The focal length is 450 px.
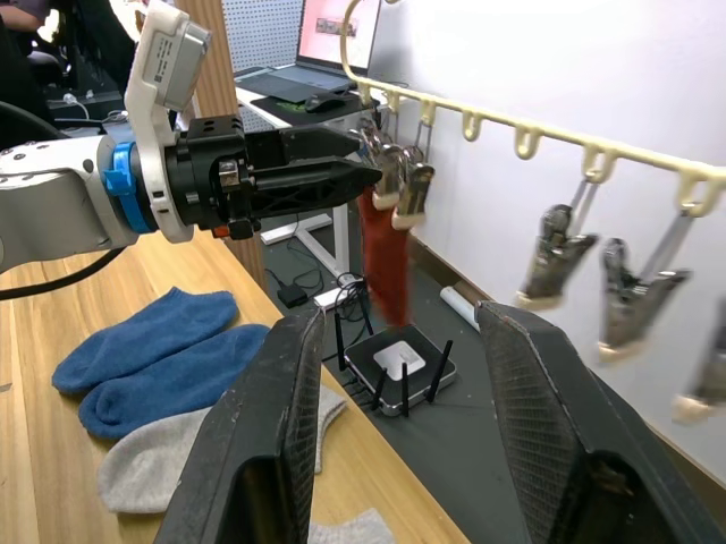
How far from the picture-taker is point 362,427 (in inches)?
15.37

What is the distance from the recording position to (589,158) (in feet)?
0.681

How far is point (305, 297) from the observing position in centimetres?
147.8

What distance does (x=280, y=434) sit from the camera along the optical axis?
0.062 metres

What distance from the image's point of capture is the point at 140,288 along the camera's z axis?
0.552 m

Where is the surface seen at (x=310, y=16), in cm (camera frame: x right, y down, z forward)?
(-15.2, -78.5, 133.8)

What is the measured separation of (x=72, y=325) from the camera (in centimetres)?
50.0

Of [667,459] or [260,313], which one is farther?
[260,313]

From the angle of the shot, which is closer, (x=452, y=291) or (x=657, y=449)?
(x=657, y=449)

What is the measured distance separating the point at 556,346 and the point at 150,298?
0.545 meters

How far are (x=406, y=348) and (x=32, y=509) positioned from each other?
1.006 metres

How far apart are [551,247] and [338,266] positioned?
1.287m

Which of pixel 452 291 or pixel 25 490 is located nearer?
pixel 25 490

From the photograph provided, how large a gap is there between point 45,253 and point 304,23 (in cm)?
136.6

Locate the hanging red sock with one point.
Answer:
(386,254)

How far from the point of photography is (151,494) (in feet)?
1.130

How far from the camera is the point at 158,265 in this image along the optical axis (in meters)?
0.588

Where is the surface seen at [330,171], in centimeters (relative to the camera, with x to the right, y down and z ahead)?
(-1.7, -5.7, 24.9)
